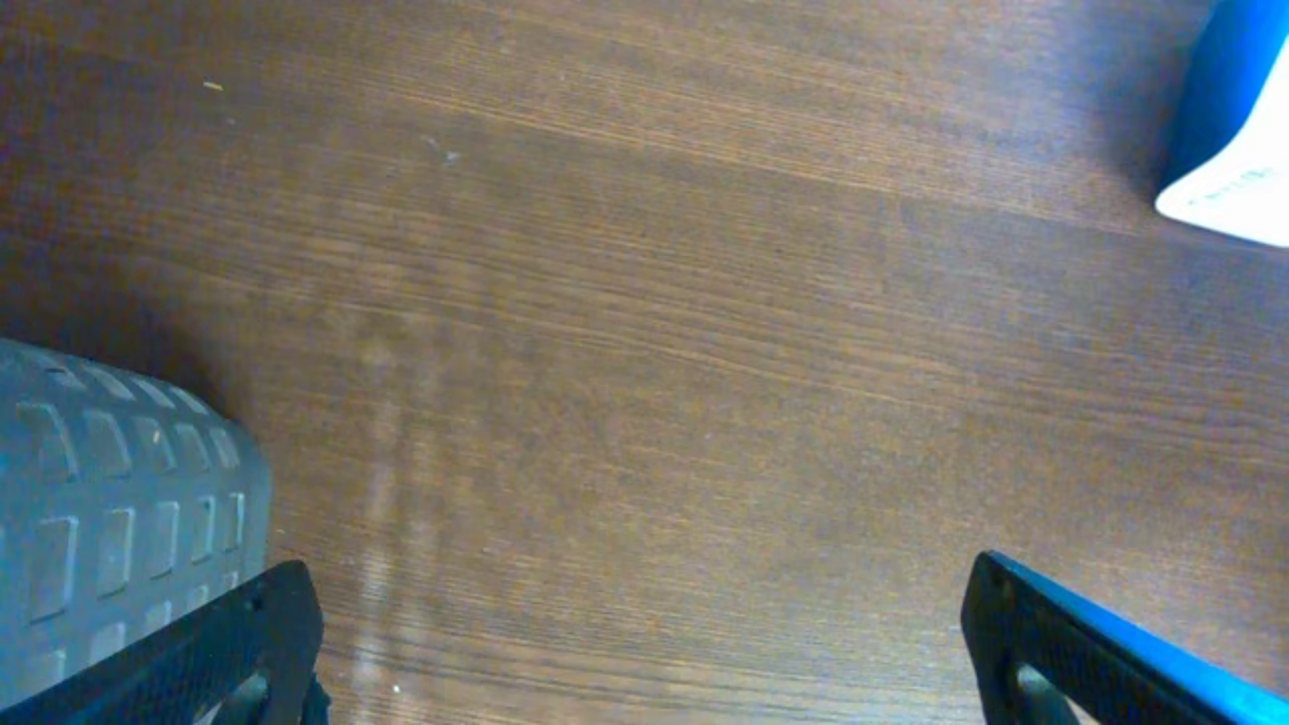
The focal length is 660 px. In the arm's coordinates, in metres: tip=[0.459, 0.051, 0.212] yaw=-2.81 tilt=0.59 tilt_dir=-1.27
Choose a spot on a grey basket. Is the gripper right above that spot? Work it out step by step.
Grey basket: at (135, 490)
Going straight down, the gripper lands at: (636, 497)
Error right in the picture ≈ -0.160 m
Error up in the picture ≈ 0.008 m
Picture right, in the arm's axes = (cos(yaw), sin(yaw)) = (cos(-2.81), sin(-2.81)) = (-0.946, -0.326)
Picture up, in the arm's axes = (-sin(yaw), cos(yaw)) = (0.326, -0.946)
Move = error right * picture right + error up * picture up = -0.160 * (-0.946, -0.326) + 0.008 * (0.326, -0.946) = (0.154, 0.045) m
Goal = tip + move = (0.459, 0.051) + (0.154, 0.045) = (0.613, 0.096) m
Length of the move = sqrt(0.154^2 + 0.045^2) = 0.160 m
Lined up (within 0.02 m)? 0.160 >= 0.02, so no
